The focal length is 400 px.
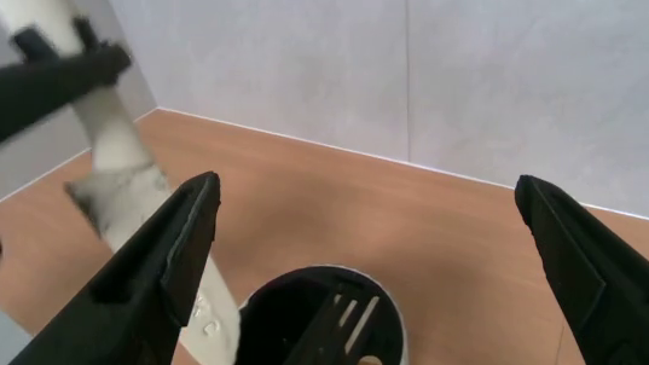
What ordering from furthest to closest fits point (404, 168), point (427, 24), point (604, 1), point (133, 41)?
point (133, 41)
point (404, 168)
point (427, 24)
point (604, 1)

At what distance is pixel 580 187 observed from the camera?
59.7 cm

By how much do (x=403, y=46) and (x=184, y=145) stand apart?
2.031 ft

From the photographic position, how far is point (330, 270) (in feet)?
1.158

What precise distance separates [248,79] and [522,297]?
68.7cm

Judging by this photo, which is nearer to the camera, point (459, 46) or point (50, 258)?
point (459, 46)

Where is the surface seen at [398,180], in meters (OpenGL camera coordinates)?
(0.140, 0.003, -0.750)

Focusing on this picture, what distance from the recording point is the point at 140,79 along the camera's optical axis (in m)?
1.110

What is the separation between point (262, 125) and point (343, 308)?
692 millimetres

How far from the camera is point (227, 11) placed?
0.806m

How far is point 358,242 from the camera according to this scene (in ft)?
2.198

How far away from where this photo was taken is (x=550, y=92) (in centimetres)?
54.6

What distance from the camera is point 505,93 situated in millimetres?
583

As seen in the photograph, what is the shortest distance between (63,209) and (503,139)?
2.951ft

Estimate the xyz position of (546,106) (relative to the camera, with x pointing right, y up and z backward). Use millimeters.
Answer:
(322, 110, -560)

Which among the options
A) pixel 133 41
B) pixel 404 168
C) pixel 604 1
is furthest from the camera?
pixel 133 41

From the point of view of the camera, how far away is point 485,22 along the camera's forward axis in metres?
0.545

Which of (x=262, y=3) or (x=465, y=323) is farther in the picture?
(x=262, y=3)

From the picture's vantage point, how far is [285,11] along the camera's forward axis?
0.727 meters

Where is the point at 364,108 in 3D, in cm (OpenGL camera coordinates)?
(7.5, 14.0, -74.8)

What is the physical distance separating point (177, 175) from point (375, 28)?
52.6 cm

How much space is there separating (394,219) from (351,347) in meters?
0.417
